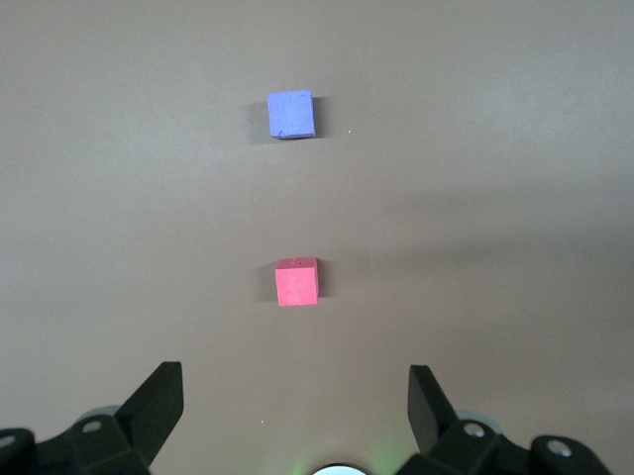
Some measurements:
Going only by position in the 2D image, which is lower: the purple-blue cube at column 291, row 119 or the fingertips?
the fingertips
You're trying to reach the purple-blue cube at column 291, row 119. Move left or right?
left
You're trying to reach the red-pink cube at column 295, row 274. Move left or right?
left
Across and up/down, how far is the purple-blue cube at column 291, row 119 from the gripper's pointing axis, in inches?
1.2 to the left, 7.9 up
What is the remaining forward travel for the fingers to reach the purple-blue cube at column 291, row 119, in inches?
15.4
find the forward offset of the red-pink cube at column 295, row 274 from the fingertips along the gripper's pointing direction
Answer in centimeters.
41.4
